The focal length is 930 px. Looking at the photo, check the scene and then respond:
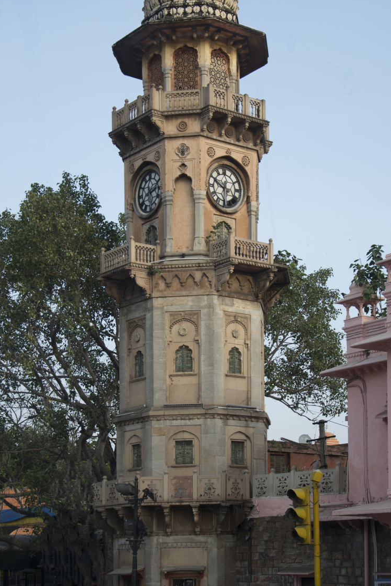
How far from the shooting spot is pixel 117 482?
31.5 m

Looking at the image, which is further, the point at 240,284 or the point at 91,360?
the point at 91,360

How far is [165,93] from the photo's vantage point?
1364 inches

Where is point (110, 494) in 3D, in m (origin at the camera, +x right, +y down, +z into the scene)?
(-3.06, 7.22, 33.55)

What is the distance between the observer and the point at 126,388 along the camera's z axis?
34645mm

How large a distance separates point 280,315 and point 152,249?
10.4 meters

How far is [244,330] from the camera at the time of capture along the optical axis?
33.9 metres

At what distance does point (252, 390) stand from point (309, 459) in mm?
11739

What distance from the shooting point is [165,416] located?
3252 centimetres

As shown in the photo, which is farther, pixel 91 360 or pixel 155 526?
pixel 91 360

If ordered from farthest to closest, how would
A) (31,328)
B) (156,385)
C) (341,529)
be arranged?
1. (31,328)
2. (156,385)
3. (341,529)

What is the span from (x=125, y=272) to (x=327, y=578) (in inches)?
501

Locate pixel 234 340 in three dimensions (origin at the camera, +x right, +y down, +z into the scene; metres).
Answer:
(1.41, 1.71, 33.60)

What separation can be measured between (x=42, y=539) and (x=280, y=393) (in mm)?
12747

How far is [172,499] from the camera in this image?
3150 cm

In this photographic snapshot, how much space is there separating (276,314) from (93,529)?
12306 mm

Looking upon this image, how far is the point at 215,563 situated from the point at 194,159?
563 inches

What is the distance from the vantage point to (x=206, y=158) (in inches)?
1355

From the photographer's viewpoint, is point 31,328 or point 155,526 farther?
point 31,328

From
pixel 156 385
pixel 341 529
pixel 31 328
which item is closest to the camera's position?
pixel 341 529

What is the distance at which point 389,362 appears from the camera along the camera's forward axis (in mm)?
24783

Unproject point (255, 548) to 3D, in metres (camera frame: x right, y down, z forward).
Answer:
(1.98, 8.49, 31.20)

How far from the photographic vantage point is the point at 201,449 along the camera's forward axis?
32252 millimetres
